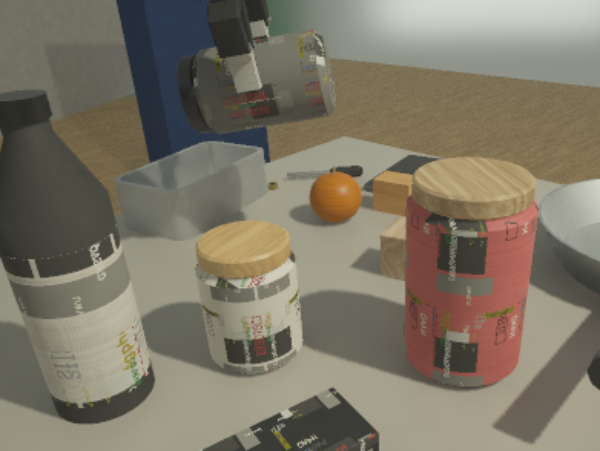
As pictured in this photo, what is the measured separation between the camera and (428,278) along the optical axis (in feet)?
1.19

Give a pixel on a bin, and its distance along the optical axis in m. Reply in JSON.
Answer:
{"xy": [197, 198], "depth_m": 0.647}

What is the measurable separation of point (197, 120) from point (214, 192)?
154 mm

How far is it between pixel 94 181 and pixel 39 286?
0.229 ft

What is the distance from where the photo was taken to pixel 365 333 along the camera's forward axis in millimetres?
459

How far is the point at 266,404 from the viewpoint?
1.294 feet

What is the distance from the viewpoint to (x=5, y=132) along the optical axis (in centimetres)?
33.3

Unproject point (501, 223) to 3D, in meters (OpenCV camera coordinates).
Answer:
(0.122, -0.001, 0.334)

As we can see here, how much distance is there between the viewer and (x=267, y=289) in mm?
393

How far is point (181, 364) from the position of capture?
444 mm

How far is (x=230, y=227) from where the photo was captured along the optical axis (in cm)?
43.1

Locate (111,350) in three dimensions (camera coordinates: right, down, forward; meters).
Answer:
(-0.123, 0.082, 0.378)

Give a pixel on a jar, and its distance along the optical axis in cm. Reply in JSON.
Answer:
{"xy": [278, 95], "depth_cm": 50.3}

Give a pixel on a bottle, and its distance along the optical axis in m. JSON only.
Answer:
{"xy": [66, 266], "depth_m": 0.345}

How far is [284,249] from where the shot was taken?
40.0 centimetres
